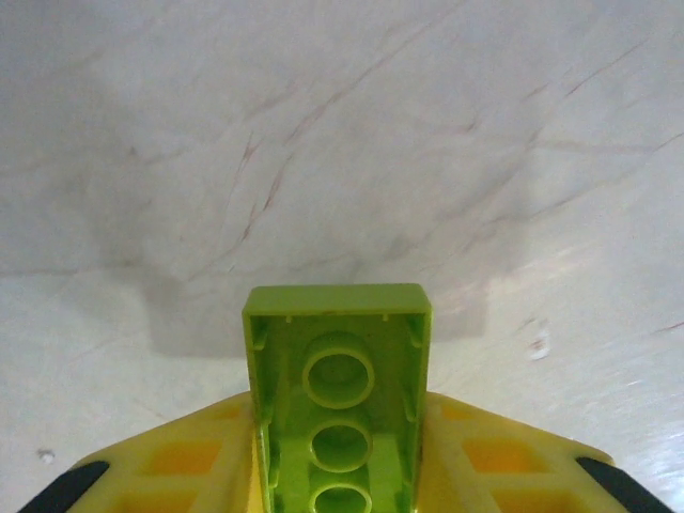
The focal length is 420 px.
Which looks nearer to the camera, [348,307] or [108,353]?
[348,307]

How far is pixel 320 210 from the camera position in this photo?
0.097m

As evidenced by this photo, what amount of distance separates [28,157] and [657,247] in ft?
0.494

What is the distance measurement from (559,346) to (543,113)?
61 millimetres

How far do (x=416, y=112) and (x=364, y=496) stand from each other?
0.268ft

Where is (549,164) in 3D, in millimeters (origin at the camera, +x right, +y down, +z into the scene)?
(50, -22, 97)

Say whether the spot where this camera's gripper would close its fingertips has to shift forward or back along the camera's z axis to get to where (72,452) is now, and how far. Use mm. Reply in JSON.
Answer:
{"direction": "forward", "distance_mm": 21}

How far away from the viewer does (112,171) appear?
9.2cm

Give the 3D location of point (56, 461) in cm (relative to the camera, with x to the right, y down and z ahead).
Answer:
(-7.7, 5.6, 11.4)

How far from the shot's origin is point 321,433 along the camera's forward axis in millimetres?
84

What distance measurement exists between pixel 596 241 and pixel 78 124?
0.405 feet

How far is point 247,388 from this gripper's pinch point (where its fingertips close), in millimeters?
30

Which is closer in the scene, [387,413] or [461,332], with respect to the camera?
[387,413]

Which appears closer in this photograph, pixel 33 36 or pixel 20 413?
pixel 33 36

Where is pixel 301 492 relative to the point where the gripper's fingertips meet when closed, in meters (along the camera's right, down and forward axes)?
(-0.008, 0.014, -0.005)

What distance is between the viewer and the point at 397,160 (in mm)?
95

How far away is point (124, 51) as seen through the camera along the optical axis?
0.085 meters

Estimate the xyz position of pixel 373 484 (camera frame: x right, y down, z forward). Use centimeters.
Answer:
(0.8, 4.7, 8.7)

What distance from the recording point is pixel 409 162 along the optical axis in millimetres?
95

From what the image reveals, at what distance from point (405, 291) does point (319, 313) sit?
0.017 m

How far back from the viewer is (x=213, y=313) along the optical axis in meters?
0.104

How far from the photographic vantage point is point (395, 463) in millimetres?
85

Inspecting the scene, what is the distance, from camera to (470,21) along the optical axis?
0.087 m

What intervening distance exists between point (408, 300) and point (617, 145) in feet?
0.220

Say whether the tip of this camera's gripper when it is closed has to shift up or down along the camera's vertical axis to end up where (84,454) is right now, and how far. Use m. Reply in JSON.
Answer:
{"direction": "down", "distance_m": 0.019}
